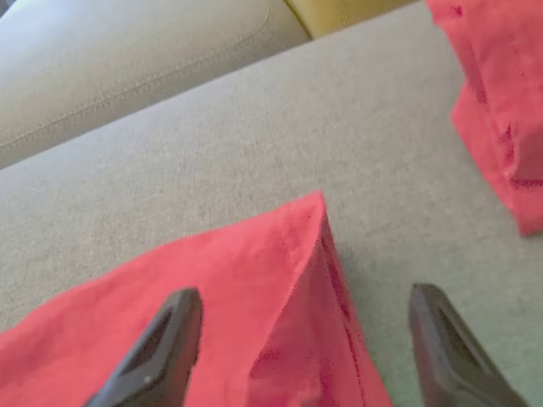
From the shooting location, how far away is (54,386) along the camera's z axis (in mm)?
162

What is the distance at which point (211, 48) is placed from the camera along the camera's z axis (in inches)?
22.55

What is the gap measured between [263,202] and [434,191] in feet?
0.233

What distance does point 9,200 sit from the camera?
12.73 inches

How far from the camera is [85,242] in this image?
0.247 metres

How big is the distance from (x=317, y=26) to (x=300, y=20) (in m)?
0.060

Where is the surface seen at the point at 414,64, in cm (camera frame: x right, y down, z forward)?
(7.6, -7.3, 27.7)

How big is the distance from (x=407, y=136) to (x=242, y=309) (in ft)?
0.376

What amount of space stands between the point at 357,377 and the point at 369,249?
0.058 meters

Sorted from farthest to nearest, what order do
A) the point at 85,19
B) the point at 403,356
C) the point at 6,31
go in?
1. the point at 6,31
2. the point at 85,19
3. the point at 403,356

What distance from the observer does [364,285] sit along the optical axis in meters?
0.168

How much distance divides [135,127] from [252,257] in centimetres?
21.9

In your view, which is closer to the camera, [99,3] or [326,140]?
[326,140]

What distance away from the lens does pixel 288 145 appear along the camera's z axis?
0.251 meters

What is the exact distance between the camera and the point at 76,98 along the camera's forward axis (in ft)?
1.898

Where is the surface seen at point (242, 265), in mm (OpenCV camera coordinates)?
(-9, 20, 162)

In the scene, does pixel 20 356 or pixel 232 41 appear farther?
pixel 232 41

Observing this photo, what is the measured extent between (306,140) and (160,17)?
0.459 metres

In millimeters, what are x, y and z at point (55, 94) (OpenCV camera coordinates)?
(-235, -118, 590)

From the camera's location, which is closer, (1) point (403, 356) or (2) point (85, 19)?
(1) point (403, 356)

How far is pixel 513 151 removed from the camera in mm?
158

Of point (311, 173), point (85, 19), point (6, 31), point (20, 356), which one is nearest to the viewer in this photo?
point (20, 356)

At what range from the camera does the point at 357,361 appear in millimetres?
136
